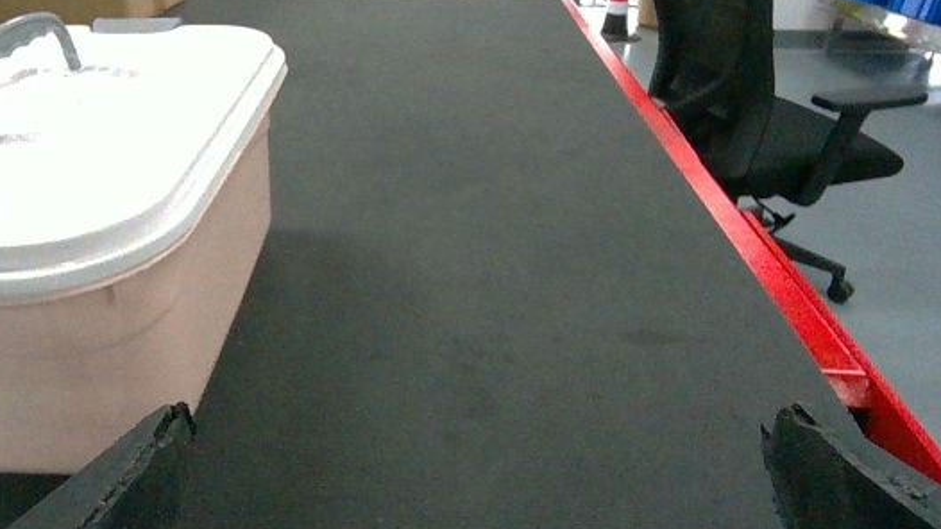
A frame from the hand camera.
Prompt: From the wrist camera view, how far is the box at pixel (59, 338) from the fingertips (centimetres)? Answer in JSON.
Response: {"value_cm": 24.2}

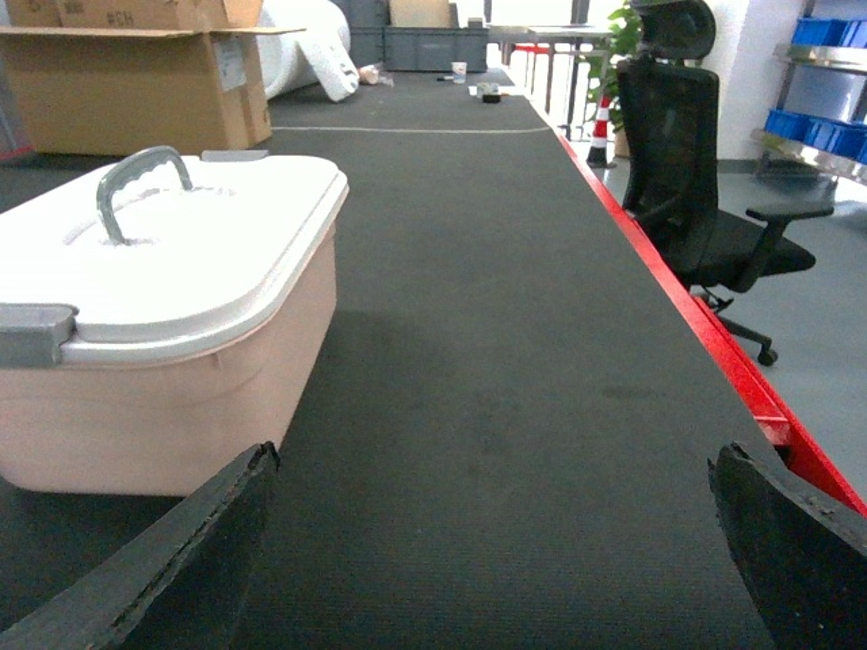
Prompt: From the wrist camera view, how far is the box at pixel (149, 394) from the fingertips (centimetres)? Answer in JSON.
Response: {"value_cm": 25.2}

